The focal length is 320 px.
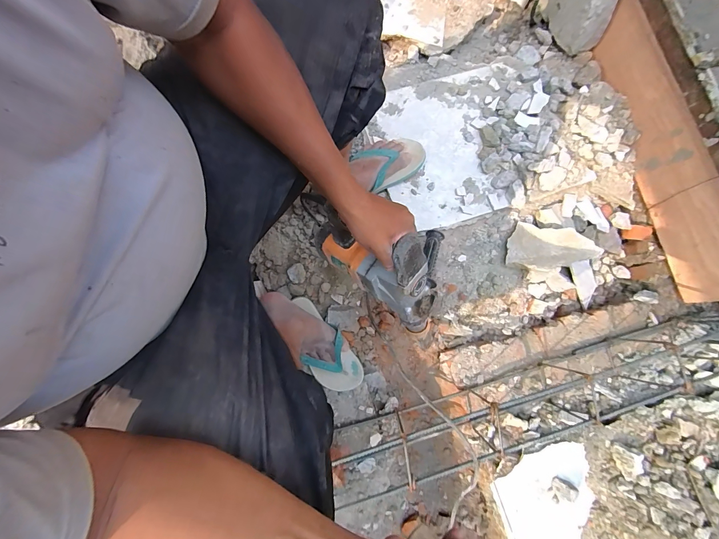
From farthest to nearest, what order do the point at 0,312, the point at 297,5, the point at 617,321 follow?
the point at 617,321
the point at 297,5
the point at 0,312

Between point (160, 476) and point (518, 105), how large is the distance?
102.8 cm

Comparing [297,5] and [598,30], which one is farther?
[598,30]

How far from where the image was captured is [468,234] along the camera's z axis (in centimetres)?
84.9

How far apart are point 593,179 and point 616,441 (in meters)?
0.654

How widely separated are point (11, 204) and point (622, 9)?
50.84 inches

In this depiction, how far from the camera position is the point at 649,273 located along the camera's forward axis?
915mm

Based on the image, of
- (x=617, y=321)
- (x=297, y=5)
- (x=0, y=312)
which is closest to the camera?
(x=0, y=312)

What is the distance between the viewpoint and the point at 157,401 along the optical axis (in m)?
0.352

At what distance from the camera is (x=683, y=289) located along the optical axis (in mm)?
865

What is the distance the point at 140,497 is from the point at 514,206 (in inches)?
34.81

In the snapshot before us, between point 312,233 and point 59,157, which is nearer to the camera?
point 59,157

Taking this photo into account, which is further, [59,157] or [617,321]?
[617,321]

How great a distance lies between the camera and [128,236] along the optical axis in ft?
0.854

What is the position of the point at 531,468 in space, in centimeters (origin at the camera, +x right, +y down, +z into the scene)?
(39.0, 44.9, 72.8)

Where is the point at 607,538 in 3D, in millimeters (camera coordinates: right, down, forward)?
(537, 583, 699)

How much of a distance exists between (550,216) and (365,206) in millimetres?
664

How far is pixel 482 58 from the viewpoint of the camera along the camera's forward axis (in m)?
0.941

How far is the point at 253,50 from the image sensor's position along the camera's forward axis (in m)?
0.312

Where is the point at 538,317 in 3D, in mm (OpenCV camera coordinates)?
(498, 133, 895)

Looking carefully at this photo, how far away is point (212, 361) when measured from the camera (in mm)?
374

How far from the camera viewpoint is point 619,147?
89.5 centimetres

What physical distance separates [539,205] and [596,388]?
0.492 meters
